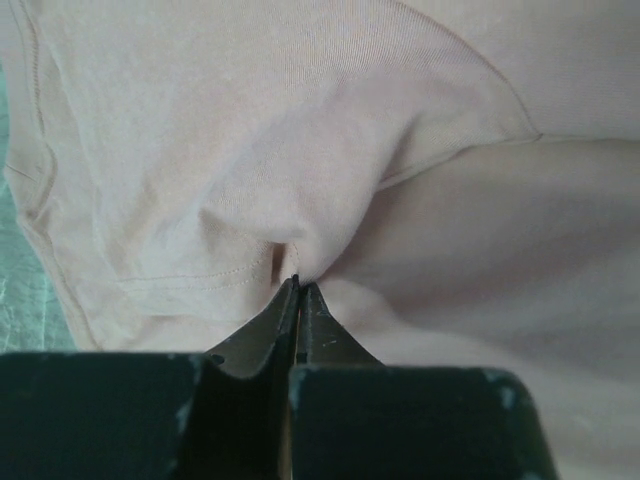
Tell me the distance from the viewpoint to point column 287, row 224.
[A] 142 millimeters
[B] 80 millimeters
[A] 142 millimeters
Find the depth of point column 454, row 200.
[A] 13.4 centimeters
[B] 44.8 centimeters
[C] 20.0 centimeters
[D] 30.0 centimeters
[A] 13.4 centimeters
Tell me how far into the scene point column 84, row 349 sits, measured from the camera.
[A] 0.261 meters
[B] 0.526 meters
[A] 0.261 meters
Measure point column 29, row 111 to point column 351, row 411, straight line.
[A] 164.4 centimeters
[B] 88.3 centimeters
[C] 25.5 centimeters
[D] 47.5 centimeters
[C] 25.5 centimeters
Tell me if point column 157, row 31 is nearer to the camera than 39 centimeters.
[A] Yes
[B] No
[A] Yes
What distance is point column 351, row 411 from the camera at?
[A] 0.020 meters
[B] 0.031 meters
[B] 0.031 meters
